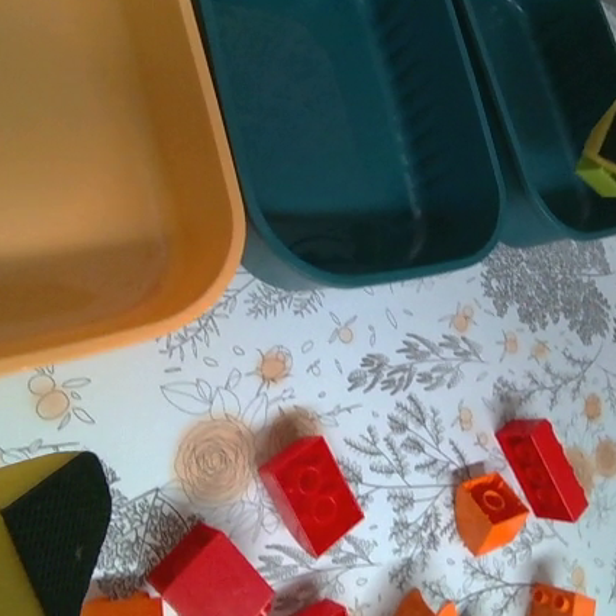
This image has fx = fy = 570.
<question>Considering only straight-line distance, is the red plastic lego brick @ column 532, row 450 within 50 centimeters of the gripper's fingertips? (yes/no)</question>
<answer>Yes</answer>
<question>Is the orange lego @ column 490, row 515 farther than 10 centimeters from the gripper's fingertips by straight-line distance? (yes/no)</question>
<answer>Yes</answer>
